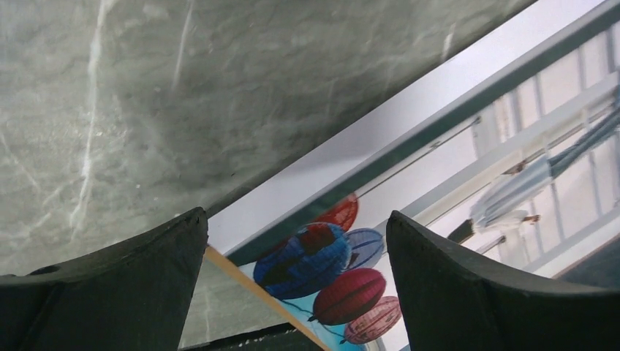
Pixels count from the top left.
1. Give me the range from the camera to the point at column 526, row 216. (in mm) A rough figure will do.
271 mm
2. If I'm looking through this camera, how far away is the point at column 284, row 325 (mm)? A rough figure will do.
250 mm
3. Estimate how far from the lens the point at column 107, row 259 is. (in mm) A rough figure will do.
84 mm
4. Say the depth of the point at column 48, row 52. (in mm) A rough figure will do.
118 mm
5. I want to know how far the point at column 128, row 27 is from the camera. (in mm) A rough figure will do.
122 mm
6. How much distance separates the camera from the point at column 395, row 112 (mm)? A rough figure will do.
178 mm
7. Estimate the distance from the camera to the point at column 292, row 249. (in mm) A rough figure will do.
202 mm
8. What distance is there between the point at column 292, row 249 and the point at column 107, row 259 (mm)? A rough figure will do.
129 mm
